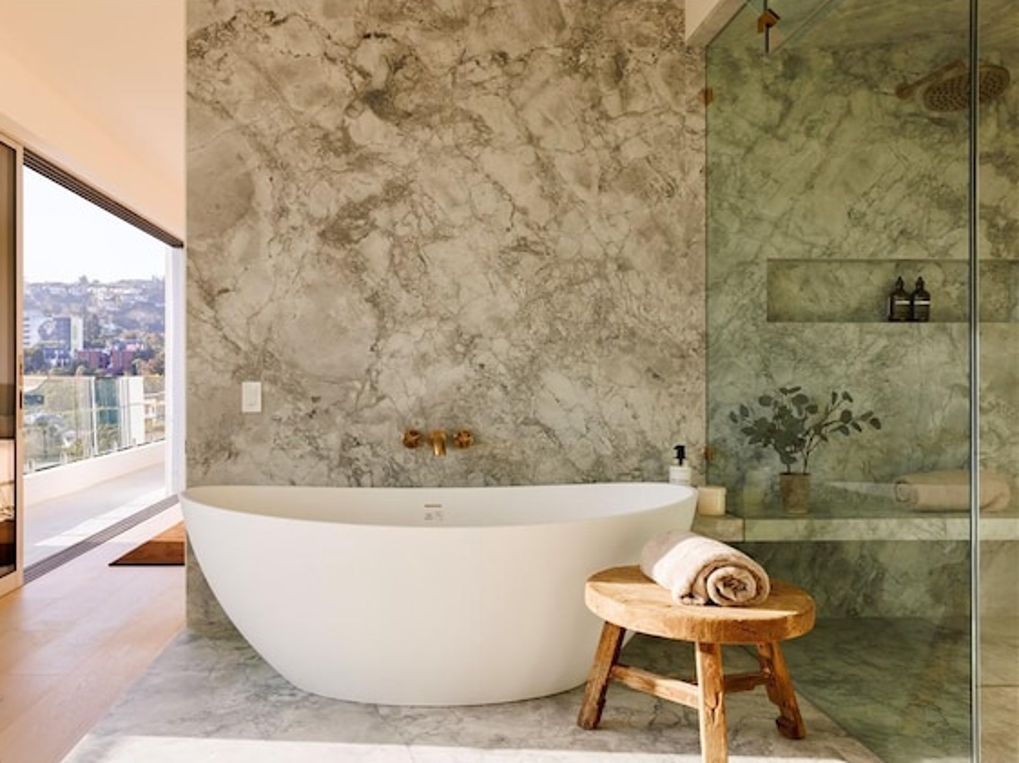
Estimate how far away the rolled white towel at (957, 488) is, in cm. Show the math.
Opposite edges: (892, 490), (1010, 490)
Physical size ≈ 26.6 cm
Apparent size = 1010 − 892 = 118 px
Focal length ≈ 840 px
Depth = focal length × physical size / apparent size = 840 × 26.6 / 118 = 189.4 cm
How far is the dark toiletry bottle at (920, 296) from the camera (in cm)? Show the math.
Opposite edges: (921, 276), (920, 322)
Physical size ≈ 10.8 cm
Apparent size = √((921 − 920)² + (322 − 276)²) = 46 px
Depth = focal length × physical size / apparent size = 840 × 10.8 / 46 = 197.2 cm
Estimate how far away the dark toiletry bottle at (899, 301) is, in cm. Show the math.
Opposite edges: (900, 276), (899, 322)
Physical size ≈ 11.3 cm
Apparent size = √((900 − 899)² + (322 − 276)²) = 46 px
Depth = focal length × physical size / apparent size = 840 × 11.3 / 46 = 206.3 cm
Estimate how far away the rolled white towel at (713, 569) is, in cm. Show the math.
Opposite edges: (642, 552), (769, 595)
Physical size ≈ 34.0 cm
Apparent size = √((769 − 642)² + (595 − 552)²) = 134 px
Depth = focal length × physical size / apparent size = 840 × 34.0 / 134 = 213.1 cm
